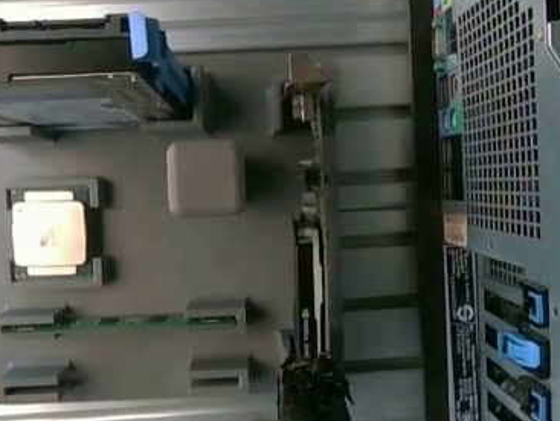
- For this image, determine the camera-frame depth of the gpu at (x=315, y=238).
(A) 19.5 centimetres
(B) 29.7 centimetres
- B
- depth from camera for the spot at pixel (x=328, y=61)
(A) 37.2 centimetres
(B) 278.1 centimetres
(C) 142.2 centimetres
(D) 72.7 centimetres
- A
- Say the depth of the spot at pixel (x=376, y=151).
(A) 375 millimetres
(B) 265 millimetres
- A
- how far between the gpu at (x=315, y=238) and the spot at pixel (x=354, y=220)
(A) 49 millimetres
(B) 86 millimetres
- B
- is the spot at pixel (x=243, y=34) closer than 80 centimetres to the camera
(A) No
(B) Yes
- B
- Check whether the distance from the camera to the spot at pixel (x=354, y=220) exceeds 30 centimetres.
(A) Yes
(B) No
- A
